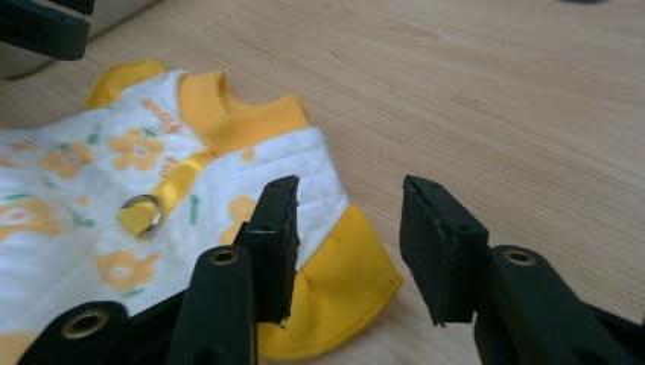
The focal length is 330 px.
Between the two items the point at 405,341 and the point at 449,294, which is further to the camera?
the point at 405,341

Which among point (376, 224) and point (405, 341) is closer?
point (405, 341)

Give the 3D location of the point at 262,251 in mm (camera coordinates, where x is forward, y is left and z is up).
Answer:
(71, 13, -15)

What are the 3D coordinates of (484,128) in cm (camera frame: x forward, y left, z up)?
(18.0, -8.9, 2.9)

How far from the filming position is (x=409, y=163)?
173mm

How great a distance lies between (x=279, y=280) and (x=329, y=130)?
0.133 meters

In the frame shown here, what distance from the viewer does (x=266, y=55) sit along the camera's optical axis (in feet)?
0.812

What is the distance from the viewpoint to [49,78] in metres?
0.270

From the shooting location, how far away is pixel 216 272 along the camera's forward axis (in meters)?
0.063

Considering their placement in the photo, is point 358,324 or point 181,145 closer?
point 358,324

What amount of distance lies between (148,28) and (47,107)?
110mm

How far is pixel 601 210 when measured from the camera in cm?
14.5

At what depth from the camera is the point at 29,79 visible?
0.273m

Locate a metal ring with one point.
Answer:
(142, 212)

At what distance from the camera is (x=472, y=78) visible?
0.205m

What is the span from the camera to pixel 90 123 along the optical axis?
20.1cm

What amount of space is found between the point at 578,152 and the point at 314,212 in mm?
138

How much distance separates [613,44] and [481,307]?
23.0cm
